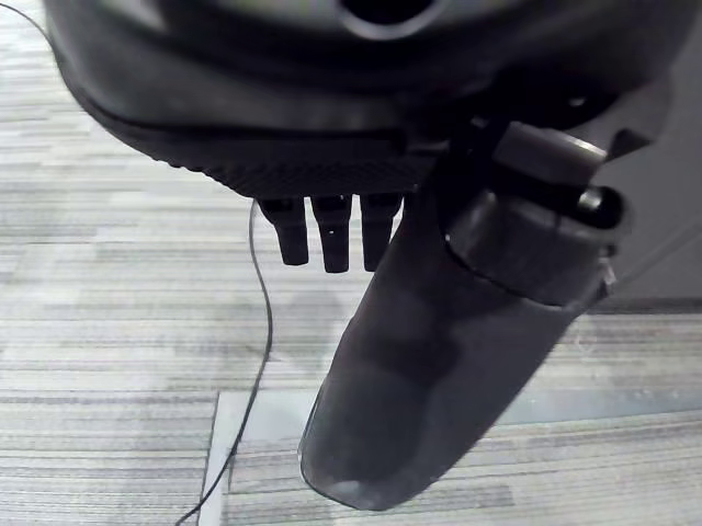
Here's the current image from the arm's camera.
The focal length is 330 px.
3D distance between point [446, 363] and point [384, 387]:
0.018 metres
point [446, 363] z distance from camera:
0.073 metres
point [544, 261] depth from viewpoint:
0.058 metres
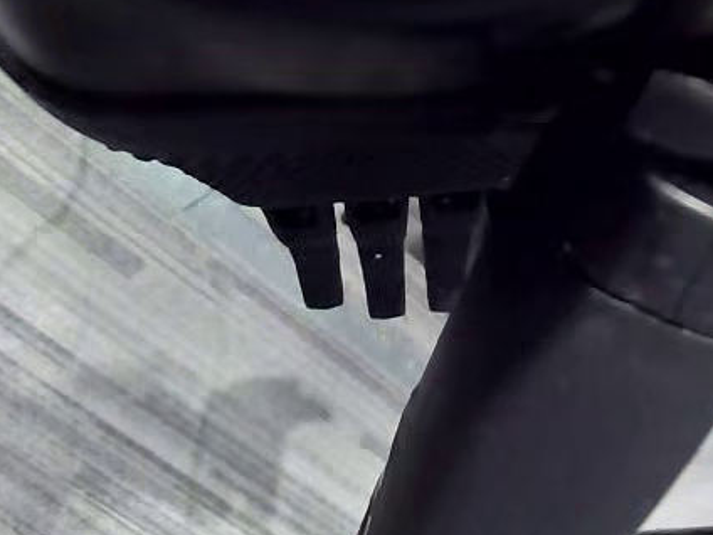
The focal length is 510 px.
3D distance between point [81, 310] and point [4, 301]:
0.067 metres
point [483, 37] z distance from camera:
0.051 metres
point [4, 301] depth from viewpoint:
0.597 metres
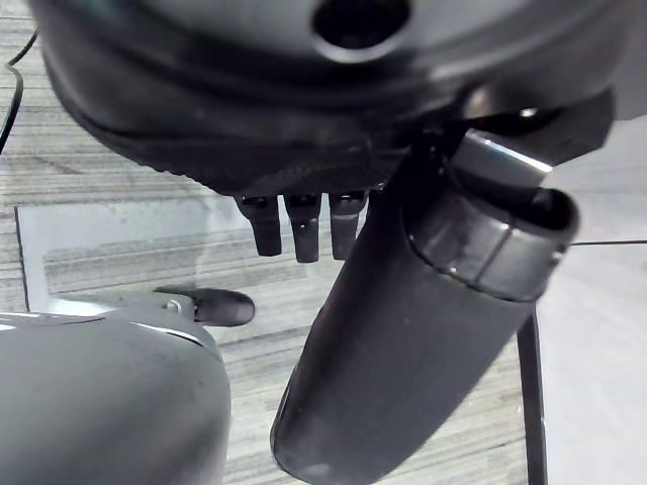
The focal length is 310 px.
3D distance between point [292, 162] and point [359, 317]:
0.039 metres
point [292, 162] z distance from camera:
0.073 metres
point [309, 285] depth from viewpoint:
0.646 metres
